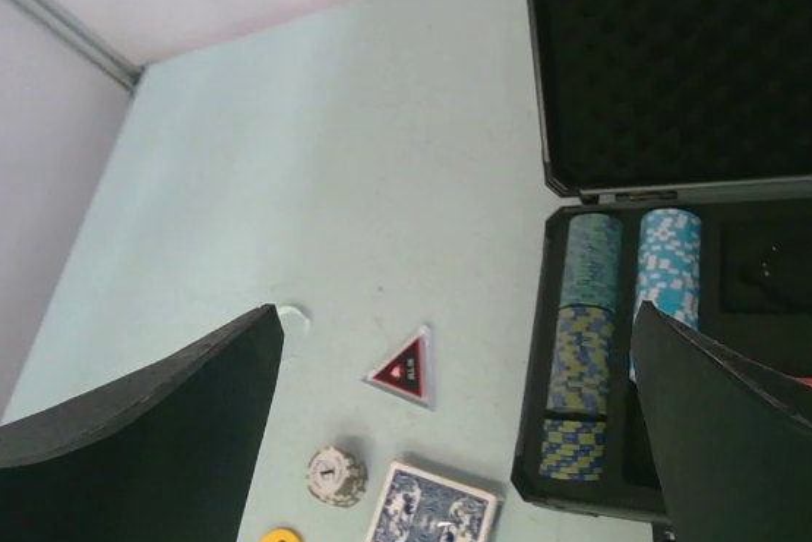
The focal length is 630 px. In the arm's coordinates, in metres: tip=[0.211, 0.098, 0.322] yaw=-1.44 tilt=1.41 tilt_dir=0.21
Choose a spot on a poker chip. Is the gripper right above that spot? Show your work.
Poker chip: at (337, 472)
Spot straight below the gripper: (668, 494)
Offset right in the picture ≈ -0.239 m
Offset up in the picture ≈ 0.026 m
Picture right, in the arm's axes = (cos(yaw), sin(yaw)) = (cos(-1.44), sin(-1.44)) = (0.130, -0.991)
Picture up, in the arm's axes = (-sin(yaw), cos(yaw)) = (0.991, 0.130)
Move = offset right * picture right + offset up * picture up = -0.239 * (0.130, -0.991) + 0.026 * (0.991, 0.130) = (-0.005, 0.240) m
Goal = tip + move = (0.211, 0.098) + (-0.005, 0.240) = (0.206, 0.338) m
Distance to move = sqrt((-0.005)^2 + 0.240^2) = 0.240 m
Lined up (within 0.02 m)? 0.240 >= 0.02, so no
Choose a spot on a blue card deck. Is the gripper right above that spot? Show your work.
Blue card deck: at (435, 516)
Spot straight below the gripper: (668, 494)
Offset right in the picture ≈ -0.158 m
Offset up in the picture ≈ -0.007 m
Picture right, in the arm's axes = (cos(yaw), sin(yaw)) = (cos(-1.44), sin(-1.44)) = (0.130, -0.991)
Picture up, in the arm's axes = (-sin(yaw), cos(yaw)) = (0.991, 0.130)
Move = offset right * picture right + offset up * picture up = -0.158 * (0.130, -0.991) + (-0.007) * (0.991, 0.130) = (-0.027, 0.156) m
Goal = tip + move = (0.211, 0.098) + (-0.027, 0.156) = (0.184, 0.254) m
Distance to move = sqrt((-0.027)^2 + 0.156^2) = 0.158 m
Lined up (within 0.02 m)? 0.158 >= 0.02, so no
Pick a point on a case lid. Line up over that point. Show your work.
Case lid: at (789, 40)
Spot straight below the gripper: (668, 494)
Offset right in the picture ≈ 0.129 m
Offset up in the picture ≈ 0.249 m
Picture right, in the arm's axes = (cos(yaw), sin(yaw)) = (cos(-1.44), sin(-1.44)) = (0.130, -0.991)
Picture up, in the arm's axes = (-sin(yaw), cos(yaw)) = (0.991, 0.130)
Move = offset right * picture right + offset up * picture up = 0.129 * (0.130, -0.991) + 0.249 * (0.991, 0.130) = (0.264, -0.095) m
Goal = tip + move = (0.211, 0.098) + (0.264, -0.095) = (0.475, 0.003) m
Distance to move = sqrt(0.264^2 + (-0.095)^2) = 0.281 m
Lined up already (within 0.02 m)? 0.281 >= 0.02, so no
